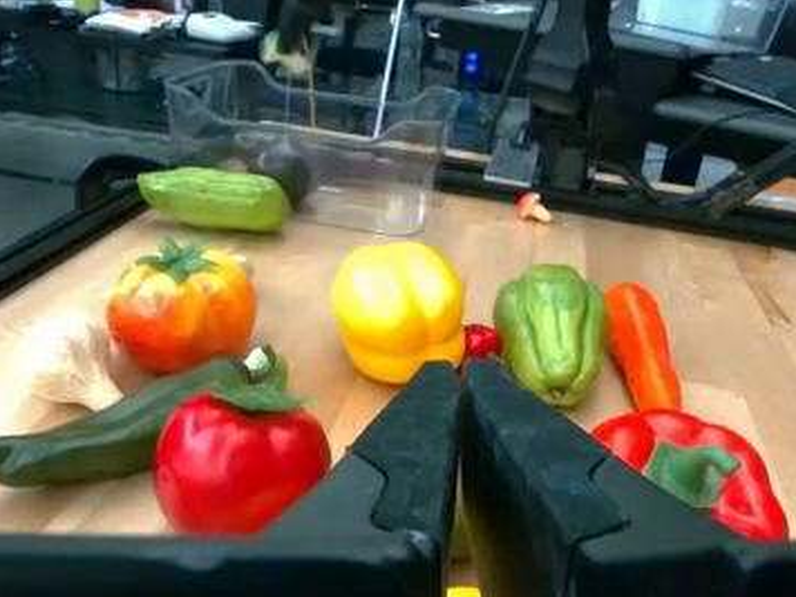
left or right of the gripper, the red pepper near (685, 452)?
Answer: right
How much lateral travel brings the tool tip in line with the tomato near (182, 298) in cm?
Answer: left by 12.7 cm
Determine whether the yellow pepper near (396, 291) is within 59 cm of the end-effector fingertips.
Answer: yes
How far in front of the end effector tip, along its axis, is the tomato near (182, 298) in cm?
Answer: about 26.4 cm
Along the approach direction, how far is the red pepper near (685, 452) past the fingertips in cm?
Answer: about 13.1 cm
Where is the red pepper near (685, 452) vertically relative to where my hand is pointing, in the wrist camera image in cm?
Answer: down by 10.2 cm
